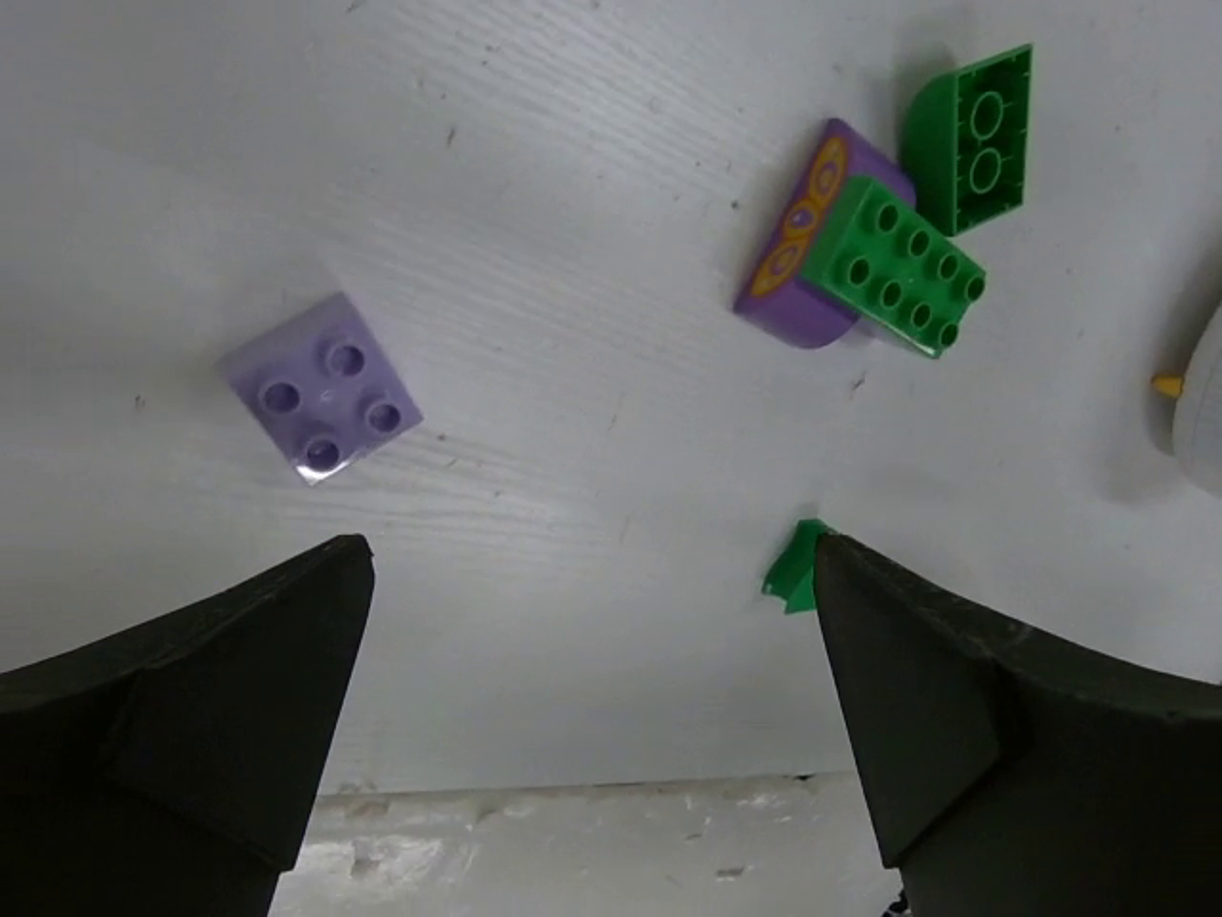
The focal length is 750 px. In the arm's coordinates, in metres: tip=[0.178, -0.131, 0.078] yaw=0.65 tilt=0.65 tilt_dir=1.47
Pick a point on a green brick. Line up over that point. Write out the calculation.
Green brick: at (875, 256)
Where the gripper would land: (476, 433)
Gap right in the image ≈ 0.111 m
Gap up in the image ≈ 0.044 m
Image right, in the arm's axes = (cos(yaw), sin(yaw)) = (cos(0.65), sin(0.65)) = (0.796, 0.605)
Image up, in the arm's axes = (-sin(yaw), cos(yaw)) = (-0.605, 0.796)
Move = gap right × image right + gap up × image up = 0.111 × (0.796, 0.605) + 0.044 × (-0.605, 0.796) = (0.062, 0.102) m
Goal = tip + move = (0.178, -0.131) + (0.062, 0.102) = (0.240, -0.029) m
Distance to move = √(0.062² + 0.102²) = 0.119 m
Already lined up (within 0.02 m)? 0.119 ≥ 0.02, so no
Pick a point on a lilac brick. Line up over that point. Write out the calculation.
Lilac brick: at (316, 381)
Where the gripper would land: (476, 433)
Gap right in the image ≈ -0.040 m
Gap up in the image ≈ 0.028 m
Image right, in the arm's axes = (cos(yaw), sin(yaw)) = (cos(0.65), sin(0.65)) = (0.796, 0.605)
Image up, in the arm's axes = (-sin(yaw), cos(yaw)) = (-0.605, 0.796)
Move = gap right × image right + gap up × image up = -0.040 × (0.796, 0.605) + 0.028 × (-0.605, 0.796) = (-0.049, -0.002) m
Goal = tip + move = (0.178, -0.131) + (-0.049, -0.002) = (0.129, -0.133) m
Distance to move = √((-0.049)² + (-0.002)²) = 0.049 m
Already lined up (within 0.02 m)? 0.049 ≥ 0.02, so no
